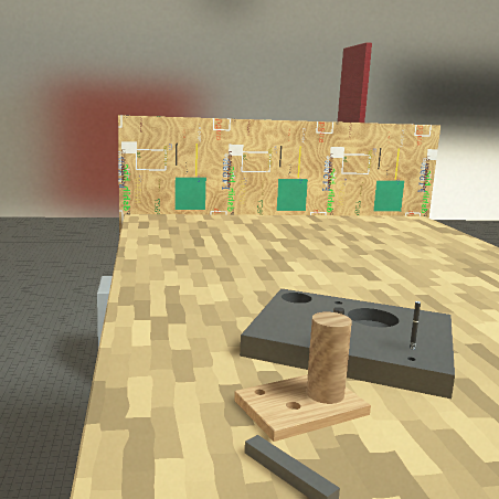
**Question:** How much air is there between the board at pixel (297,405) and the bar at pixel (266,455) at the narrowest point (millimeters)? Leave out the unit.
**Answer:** 13

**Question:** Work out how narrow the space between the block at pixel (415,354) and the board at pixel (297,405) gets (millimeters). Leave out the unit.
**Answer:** 13

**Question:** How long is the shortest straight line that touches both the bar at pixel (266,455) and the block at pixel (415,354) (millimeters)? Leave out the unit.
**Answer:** 132

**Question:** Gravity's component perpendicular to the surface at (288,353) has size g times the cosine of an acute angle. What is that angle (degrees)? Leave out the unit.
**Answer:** 90

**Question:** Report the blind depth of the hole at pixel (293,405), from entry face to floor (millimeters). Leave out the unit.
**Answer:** 6

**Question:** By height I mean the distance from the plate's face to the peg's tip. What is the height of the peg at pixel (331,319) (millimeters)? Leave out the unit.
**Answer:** 66

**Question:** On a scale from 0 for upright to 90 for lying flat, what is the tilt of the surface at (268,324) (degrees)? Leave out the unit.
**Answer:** 90

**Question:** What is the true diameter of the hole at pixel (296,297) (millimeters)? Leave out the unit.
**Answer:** 36

